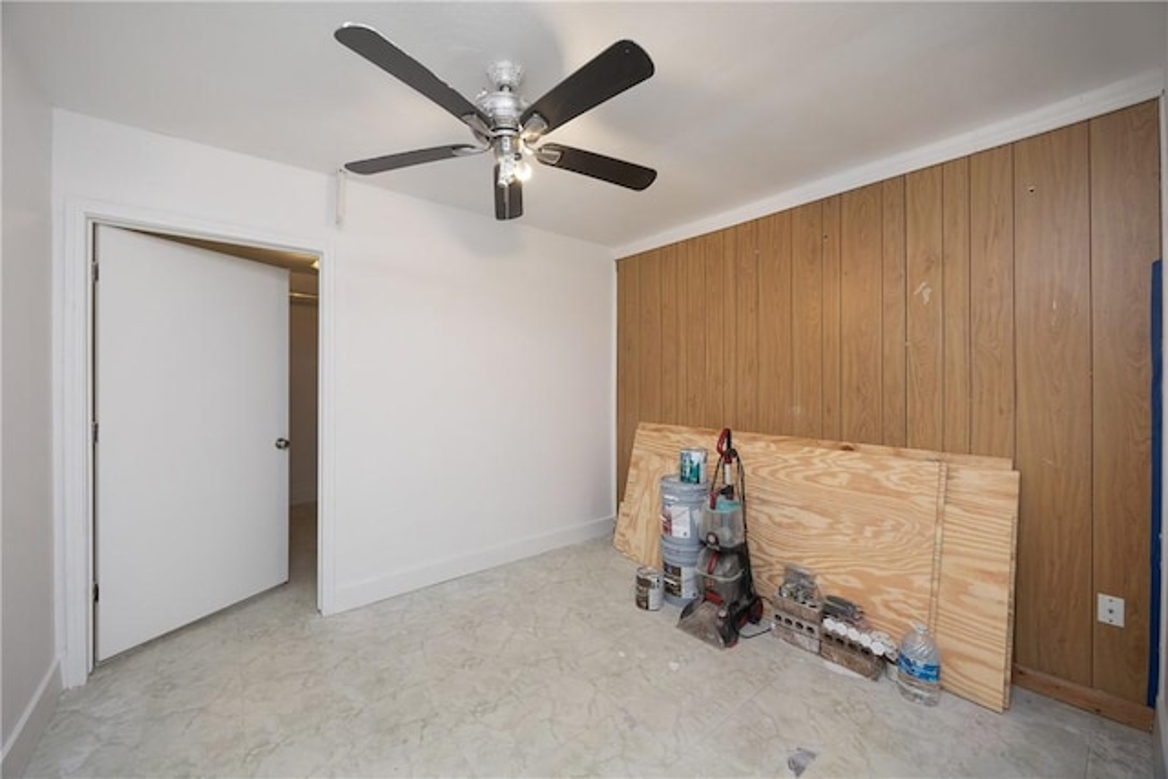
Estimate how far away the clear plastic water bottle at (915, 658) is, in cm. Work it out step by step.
Edges: (919, 621), (919, 702)
True size ≈ 34.3 cm
Size in pixels = 702 − 621 = 81 px
Focal length ≈ 450 px
Distance = focal length × true size / size in pixels = 450 × 34.3 / 81 = 190.6 cm
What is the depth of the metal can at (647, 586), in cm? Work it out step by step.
Edges: (649, 567), (649, 611)
True size ≈ 25.8 cm
Size in pixels = 611 − 567 = 44 px
Distance = focal length × true size / size in pixels = 450 × 25.8 / 44 = 263.9 cm
